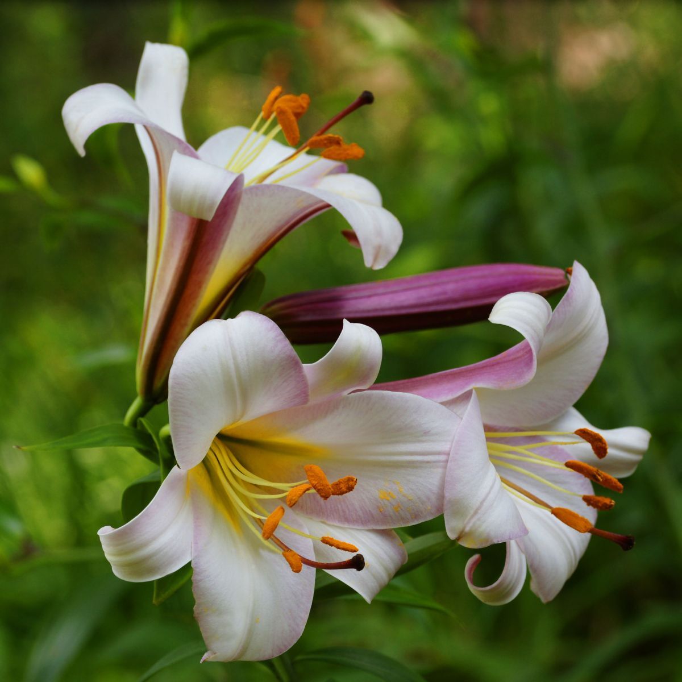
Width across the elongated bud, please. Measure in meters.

It measures about 0.024 meters.

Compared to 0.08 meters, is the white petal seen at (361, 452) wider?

No.

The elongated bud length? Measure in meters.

I'd put the elongated bud at 0.135 meters.

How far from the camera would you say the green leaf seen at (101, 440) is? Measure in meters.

0.465 meters, roughly.

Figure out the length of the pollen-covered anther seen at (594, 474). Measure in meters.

It comes to about 0.027 meters.

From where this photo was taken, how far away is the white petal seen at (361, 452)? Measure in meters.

Looks like 0.475 meters.

